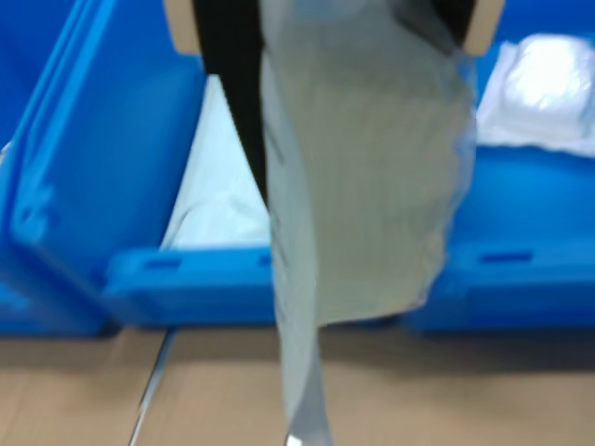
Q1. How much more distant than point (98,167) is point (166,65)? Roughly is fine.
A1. approximately 8 cm

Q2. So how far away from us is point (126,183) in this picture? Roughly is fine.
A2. approximately 31 cm

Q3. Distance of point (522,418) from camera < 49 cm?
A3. yep

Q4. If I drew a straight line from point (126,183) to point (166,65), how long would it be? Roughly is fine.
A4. approximately 9 cm

